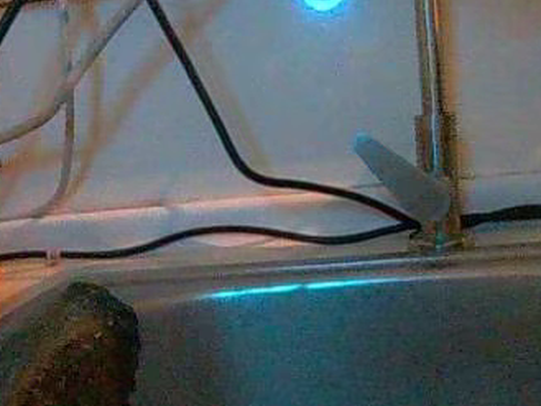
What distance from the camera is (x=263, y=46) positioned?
1.526 feet

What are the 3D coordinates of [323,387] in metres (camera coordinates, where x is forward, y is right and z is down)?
(0.392, 0.032, 0.112)

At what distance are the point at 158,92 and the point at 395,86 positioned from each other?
170mm

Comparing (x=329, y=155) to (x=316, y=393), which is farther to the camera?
(x=329, y=155)

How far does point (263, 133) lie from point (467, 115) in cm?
14.2

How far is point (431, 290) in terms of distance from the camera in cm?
36.9

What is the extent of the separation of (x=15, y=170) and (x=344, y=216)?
0.848 ft

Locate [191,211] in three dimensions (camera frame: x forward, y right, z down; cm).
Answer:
(49.3, -5.8, 0.6)

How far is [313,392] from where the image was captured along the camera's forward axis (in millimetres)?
394

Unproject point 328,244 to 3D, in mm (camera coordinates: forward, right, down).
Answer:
(458, 40, 29)

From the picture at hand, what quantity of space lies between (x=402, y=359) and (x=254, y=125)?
7.80 inches

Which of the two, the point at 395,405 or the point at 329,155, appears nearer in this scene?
the point at 395,405

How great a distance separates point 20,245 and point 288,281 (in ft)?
0.804

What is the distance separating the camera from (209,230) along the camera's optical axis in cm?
48.5

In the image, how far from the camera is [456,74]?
43.4 cm

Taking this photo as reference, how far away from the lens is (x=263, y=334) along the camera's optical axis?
1.299 feet

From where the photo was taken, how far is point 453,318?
368 mm

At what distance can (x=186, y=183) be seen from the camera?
1.633 ft

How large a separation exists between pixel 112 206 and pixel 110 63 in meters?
0.105

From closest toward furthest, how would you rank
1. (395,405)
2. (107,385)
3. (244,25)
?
(107,385) → (395,405) → (244,25)

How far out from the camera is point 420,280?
0.371 metres

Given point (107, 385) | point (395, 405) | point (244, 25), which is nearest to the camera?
point (107, 385)
